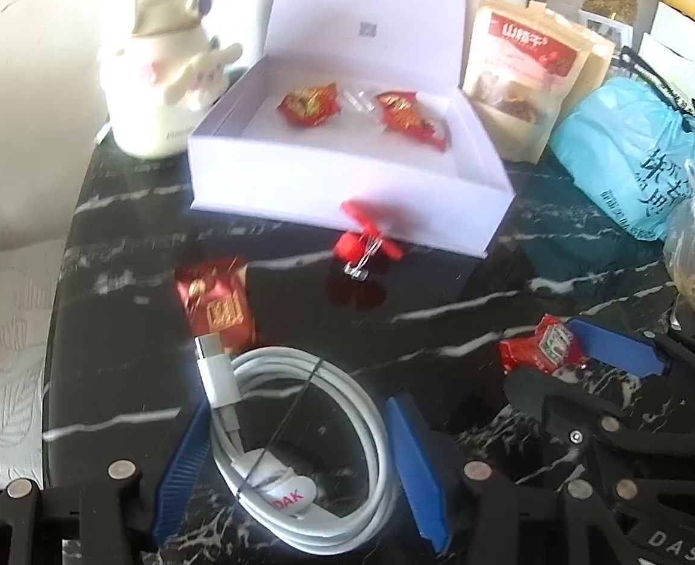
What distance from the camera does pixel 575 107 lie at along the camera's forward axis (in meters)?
0.364

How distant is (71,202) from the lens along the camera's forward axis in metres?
0.576

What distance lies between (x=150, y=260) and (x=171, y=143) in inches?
4.65

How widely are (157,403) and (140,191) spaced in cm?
17.9

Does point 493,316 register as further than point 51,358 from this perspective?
Yes

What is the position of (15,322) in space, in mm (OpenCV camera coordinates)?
(-540, 60, 421)

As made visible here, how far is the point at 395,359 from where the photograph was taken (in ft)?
0.649

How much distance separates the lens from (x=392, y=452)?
0.099m

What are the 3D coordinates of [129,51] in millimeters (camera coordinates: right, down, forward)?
(-152, -173, 195)

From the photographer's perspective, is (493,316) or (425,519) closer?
(425,519)

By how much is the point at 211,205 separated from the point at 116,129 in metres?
0.125

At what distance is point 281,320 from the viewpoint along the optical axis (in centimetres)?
20.1

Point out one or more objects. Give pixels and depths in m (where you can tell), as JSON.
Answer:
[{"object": "coiled white charging cable", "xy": [302, 452]}, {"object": "dark red chocolate wafer packet", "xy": [218, 308], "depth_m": 0.185}, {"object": "blue plastic bag", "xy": [632, 158]}]

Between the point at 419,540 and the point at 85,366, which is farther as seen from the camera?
the point at 85,366

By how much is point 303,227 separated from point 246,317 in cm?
9.3

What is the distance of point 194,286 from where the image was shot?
0.189 m

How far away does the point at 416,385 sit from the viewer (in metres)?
0.189

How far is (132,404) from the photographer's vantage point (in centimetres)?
15.3
